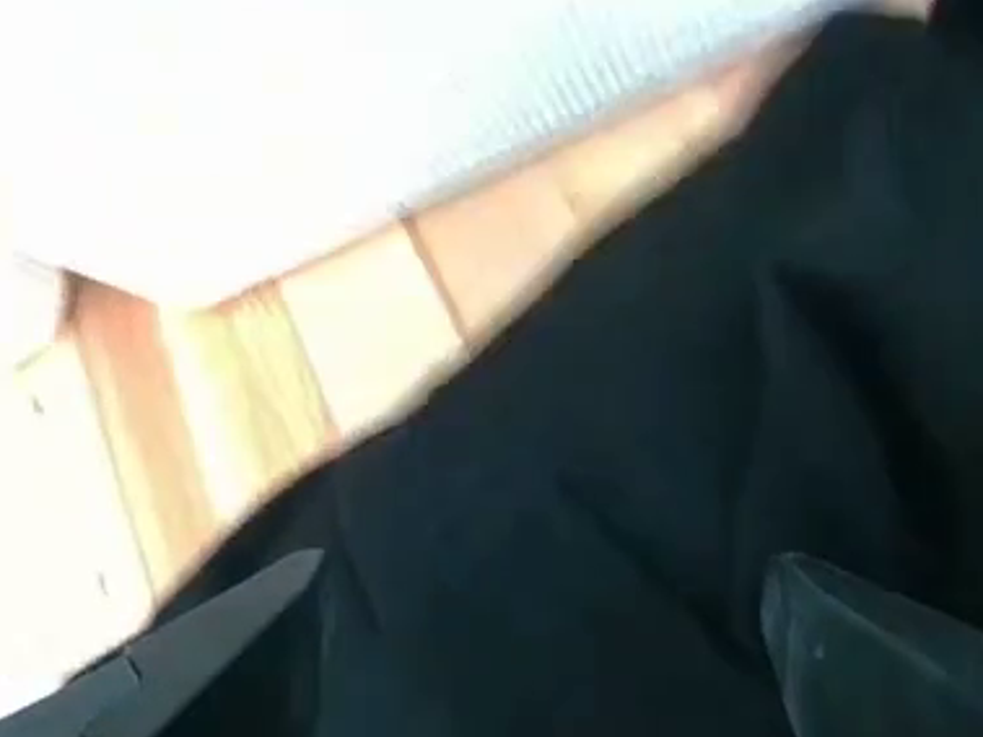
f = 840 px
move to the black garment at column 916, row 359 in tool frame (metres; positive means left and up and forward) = (-0.087, +0.010, +0.084)
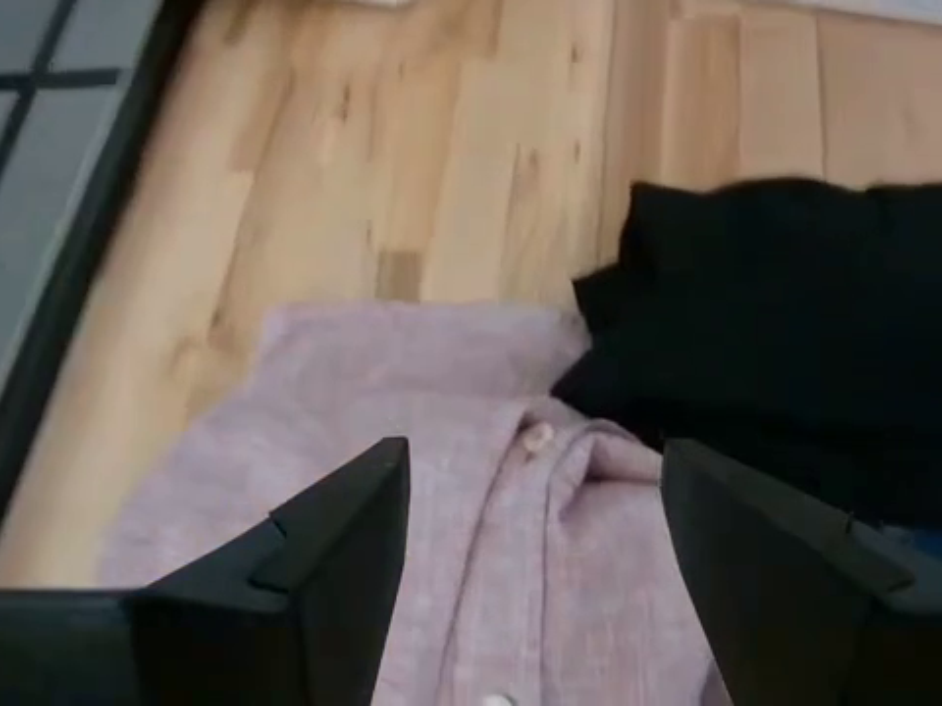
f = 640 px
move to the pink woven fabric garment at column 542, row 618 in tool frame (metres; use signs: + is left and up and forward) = (-0.011, -0.107, +0.082)
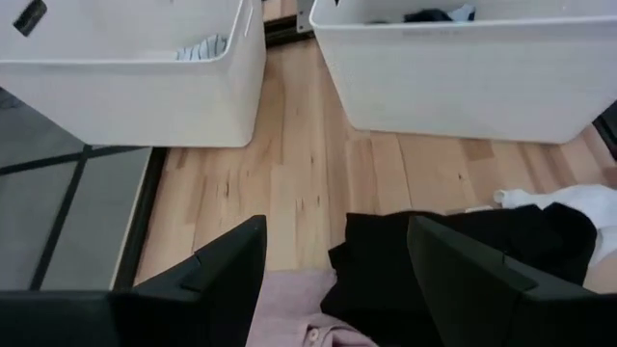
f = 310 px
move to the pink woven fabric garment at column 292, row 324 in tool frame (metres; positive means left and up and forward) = (+0.032, -0.221, +0.176)
